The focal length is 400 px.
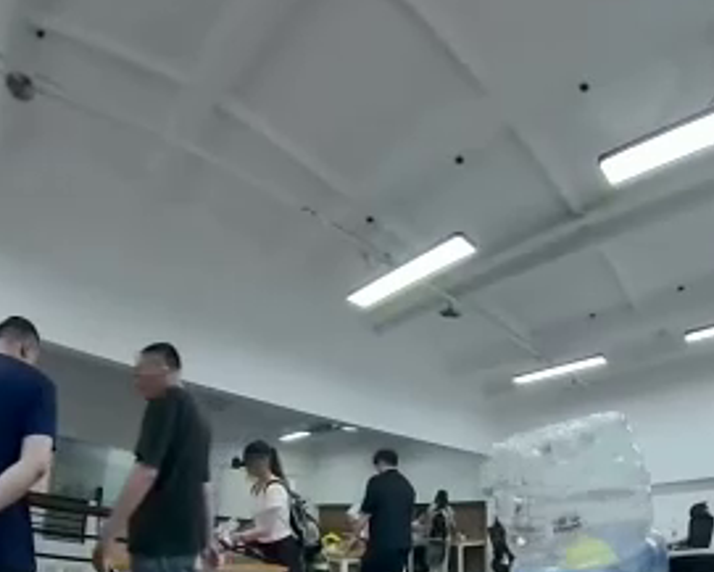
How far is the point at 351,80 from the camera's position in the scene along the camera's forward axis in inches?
106.68

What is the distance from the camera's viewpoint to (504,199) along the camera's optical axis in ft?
10.524

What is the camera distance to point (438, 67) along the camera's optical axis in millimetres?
2505

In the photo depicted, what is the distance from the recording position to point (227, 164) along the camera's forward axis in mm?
2545

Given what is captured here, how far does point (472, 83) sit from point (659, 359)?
4.083 m

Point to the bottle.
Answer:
(573, 499)

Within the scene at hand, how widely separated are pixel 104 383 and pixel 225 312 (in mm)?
3835

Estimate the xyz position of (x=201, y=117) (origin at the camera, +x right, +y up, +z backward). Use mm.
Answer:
(-1169, 1274, -3036)

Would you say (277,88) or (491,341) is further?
(491,341)

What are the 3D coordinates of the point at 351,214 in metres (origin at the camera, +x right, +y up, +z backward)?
(-0.052, 0.633, -3.684)

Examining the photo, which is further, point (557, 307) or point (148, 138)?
point (557, 307)

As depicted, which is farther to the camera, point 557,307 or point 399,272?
point 557,307

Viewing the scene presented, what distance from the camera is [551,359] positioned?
4609 mm

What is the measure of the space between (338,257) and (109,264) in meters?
2.070

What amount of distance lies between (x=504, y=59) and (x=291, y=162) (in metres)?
1.757

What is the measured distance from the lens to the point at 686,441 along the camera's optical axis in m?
3.479

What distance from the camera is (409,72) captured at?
8.477ft

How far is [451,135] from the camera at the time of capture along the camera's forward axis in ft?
9.454
